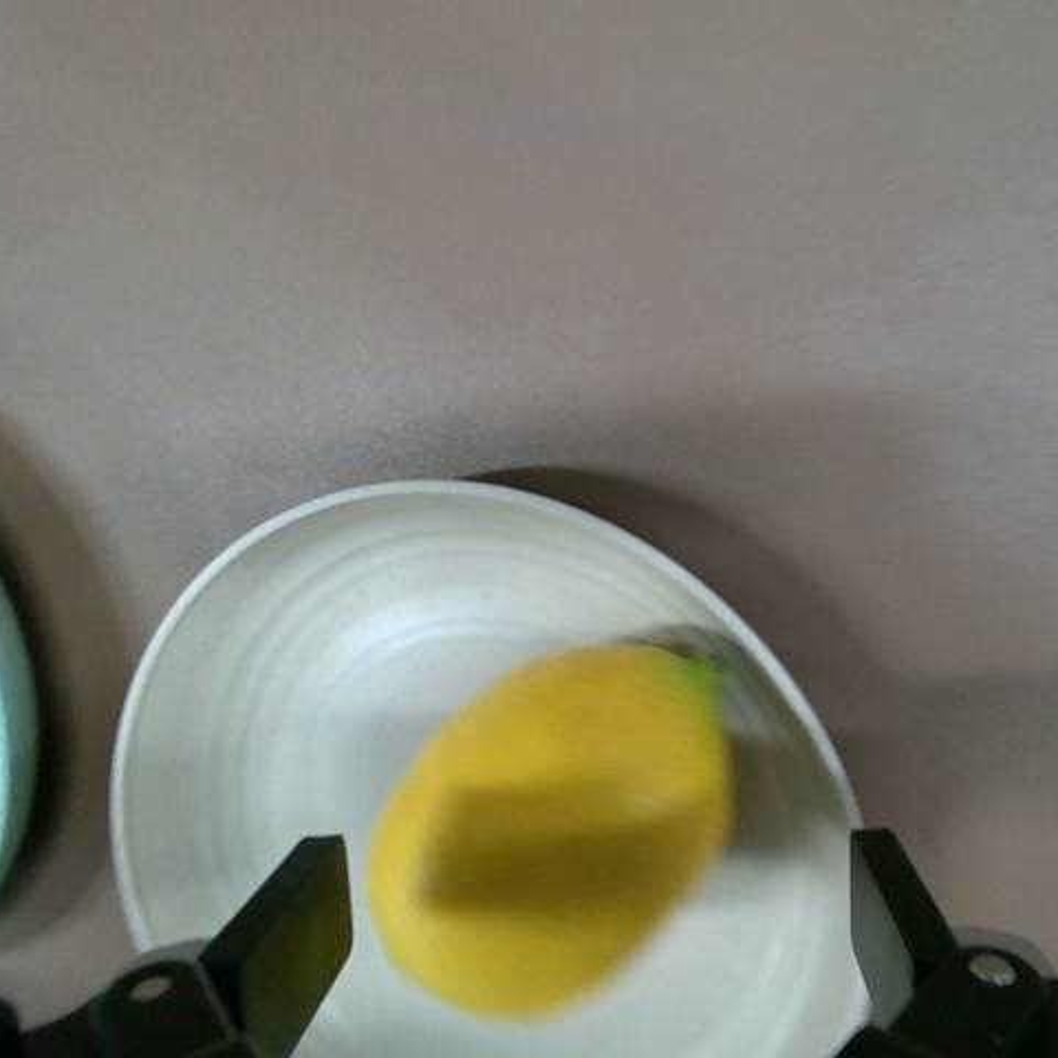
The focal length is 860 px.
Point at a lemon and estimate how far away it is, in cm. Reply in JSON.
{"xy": [554, 847], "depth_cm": 15.2}
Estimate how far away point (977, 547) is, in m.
0.183
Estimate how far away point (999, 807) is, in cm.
18.8
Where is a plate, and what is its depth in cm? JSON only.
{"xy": [276, 686], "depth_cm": 21.3}
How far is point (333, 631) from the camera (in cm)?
20.8
